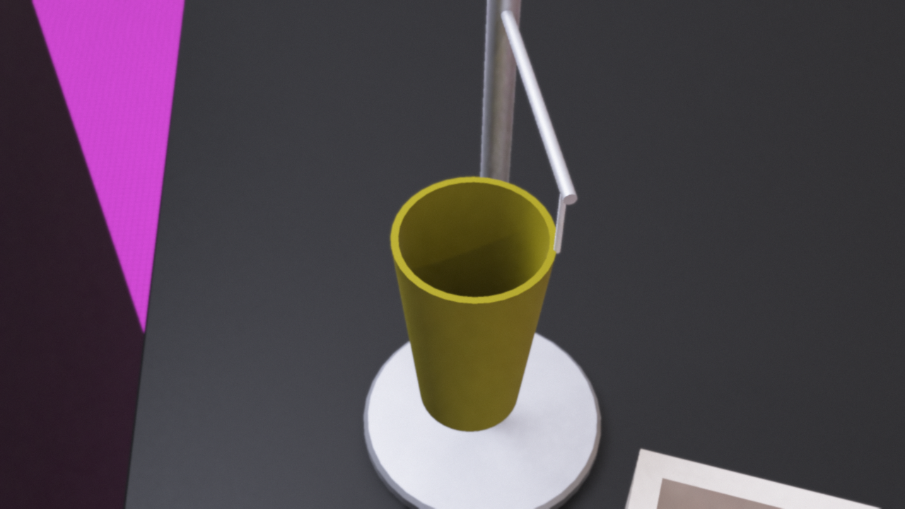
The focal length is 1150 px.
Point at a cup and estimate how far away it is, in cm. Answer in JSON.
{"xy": [471, 260], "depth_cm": 50.3}
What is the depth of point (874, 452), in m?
0.743
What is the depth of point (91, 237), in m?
1.415
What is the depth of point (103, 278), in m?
1.464
